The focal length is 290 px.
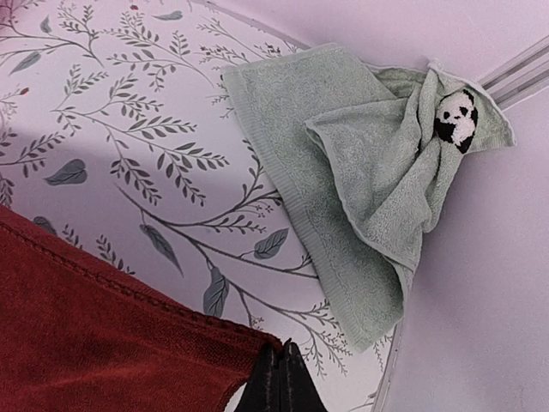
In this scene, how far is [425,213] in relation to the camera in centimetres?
22.7

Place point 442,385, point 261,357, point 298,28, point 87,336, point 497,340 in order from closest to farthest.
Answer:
1. point 261,357
2. point 87,336
3. point 497,340
4. point 442,385
5. point 298,28

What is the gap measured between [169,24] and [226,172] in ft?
0.496

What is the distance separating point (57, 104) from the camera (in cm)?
16.6

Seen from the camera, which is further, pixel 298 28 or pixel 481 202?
pixel 298 28

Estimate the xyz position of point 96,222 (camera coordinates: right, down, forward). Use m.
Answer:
(-0.114, 0.012, 0.162)

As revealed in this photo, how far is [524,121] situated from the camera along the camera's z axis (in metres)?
0.209

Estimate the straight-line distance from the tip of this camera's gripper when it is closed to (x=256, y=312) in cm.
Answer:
9.5

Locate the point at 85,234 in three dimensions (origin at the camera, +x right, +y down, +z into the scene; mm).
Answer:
(-121, 19, 158)

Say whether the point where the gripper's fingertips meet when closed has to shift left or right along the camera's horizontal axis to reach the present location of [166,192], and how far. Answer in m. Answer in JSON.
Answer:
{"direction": "left", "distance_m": 0.073}

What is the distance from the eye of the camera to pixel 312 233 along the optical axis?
0.691 ft

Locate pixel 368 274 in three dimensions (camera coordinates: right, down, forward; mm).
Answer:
(73, 56, 220)

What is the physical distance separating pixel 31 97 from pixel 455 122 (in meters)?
0.363

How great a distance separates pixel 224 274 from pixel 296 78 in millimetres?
172

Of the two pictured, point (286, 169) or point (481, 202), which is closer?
point (286, 169)

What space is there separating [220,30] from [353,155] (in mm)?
165

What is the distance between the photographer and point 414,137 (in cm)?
24.2

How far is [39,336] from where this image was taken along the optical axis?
134 mm

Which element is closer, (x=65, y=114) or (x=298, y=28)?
(x=65, y=114)

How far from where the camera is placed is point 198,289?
176mm

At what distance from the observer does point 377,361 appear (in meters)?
0.208

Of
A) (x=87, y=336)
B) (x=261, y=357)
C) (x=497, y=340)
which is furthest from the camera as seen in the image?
(x=497, y=340)

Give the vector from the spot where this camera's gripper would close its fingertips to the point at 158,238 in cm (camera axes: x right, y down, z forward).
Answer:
(-7.6, -3.1, 8.1)

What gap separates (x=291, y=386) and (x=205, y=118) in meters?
0.188

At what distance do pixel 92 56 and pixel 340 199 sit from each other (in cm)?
22.8

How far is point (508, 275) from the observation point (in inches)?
7.34

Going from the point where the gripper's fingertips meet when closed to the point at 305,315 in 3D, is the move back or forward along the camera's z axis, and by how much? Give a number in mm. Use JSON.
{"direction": "forward", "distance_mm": 104}
